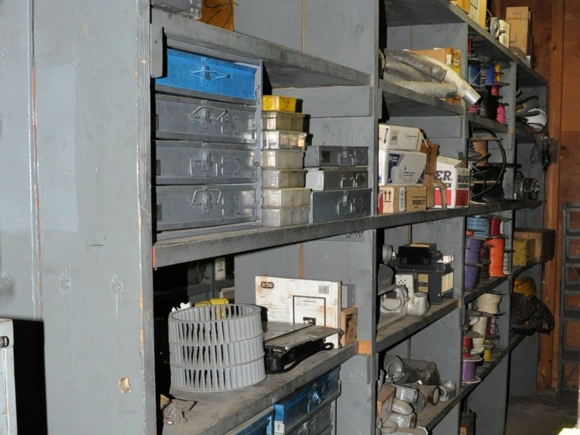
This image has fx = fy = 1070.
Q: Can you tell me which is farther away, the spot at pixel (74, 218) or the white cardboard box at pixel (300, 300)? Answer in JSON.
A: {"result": "white cardboard box at pixel (300, 300)"}
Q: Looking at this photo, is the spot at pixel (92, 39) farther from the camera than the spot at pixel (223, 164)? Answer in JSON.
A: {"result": false}
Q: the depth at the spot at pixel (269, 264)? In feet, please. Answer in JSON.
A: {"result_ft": 11.1}
